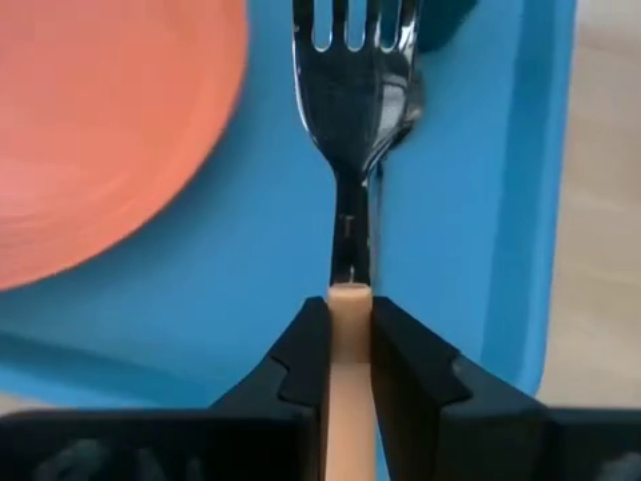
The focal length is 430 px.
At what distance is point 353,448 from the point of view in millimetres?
94

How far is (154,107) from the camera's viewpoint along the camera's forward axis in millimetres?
236

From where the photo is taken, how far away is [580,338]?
0.228 m

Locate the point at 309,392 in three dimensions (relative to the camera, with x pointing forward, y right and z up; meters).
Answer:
(0.060, -0.002, -0.021)

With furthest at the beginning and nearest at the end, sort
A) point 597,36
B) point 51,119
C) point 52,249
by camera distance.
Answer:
point 597,36 > point 51,119 > point 52,249

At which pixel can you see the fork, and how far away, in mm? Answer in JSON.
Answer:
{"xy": [351, 80], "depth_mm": 107}

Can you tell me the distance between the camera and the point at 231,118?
24.0 cm

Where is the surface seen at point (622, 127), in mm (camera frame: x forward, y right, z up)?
(259, 179, 67)

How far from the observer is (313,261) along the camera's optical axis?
227 millimetres

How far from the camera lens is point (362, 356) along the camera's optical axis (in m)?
0.095

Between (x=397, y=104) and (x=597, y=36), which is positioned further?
(x=597, y=36)

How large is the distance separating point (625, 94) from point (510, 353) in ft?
0.590

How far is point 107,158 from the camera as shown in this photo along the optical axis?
0.748ft

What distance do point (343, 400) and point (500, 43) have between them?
10.06 inches

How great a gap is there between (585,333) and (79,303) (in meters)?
0.261

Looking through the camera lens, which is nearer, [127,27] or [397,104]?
[397,104]

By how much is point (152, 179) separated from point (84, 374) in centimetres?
9.6

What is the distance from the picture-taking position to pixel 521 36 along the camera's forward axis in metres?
0.267
